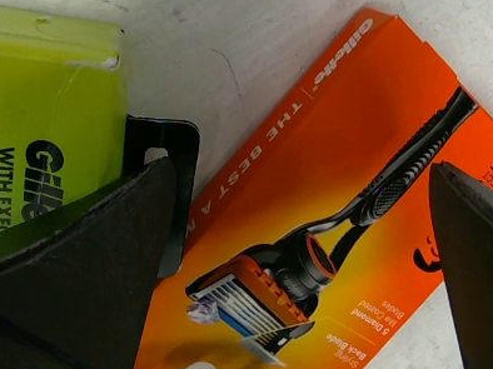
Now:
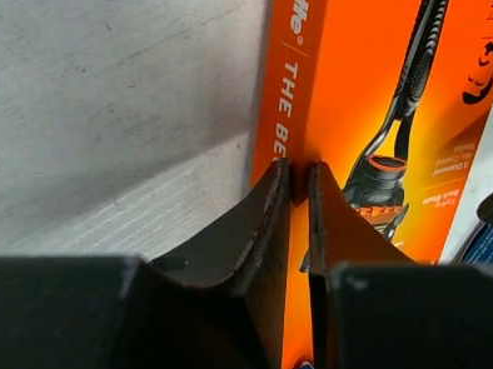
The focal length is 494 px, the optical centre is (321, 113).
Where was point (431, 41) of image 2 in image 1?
moved
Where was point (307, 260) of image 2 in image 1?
on the gripper
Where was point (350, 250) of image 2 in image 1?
on the gripper
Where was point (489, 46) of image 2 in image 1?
moved
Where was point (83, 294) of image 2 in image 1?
on the gripper
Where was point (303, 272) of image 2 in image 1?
on the gripper
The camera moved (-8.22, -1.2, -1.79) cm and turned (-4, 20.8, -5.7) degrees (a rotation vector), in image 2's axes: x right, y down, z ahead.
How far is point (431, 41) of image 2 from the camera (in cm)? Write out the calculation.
In image 1: it moved, so can't triangulate
Depth: about 16.1 cm
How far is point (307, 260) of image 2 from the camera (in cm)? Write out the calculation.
In image 1: it moves with the camera, so can't triangulate
Depth: about 7.6 cm
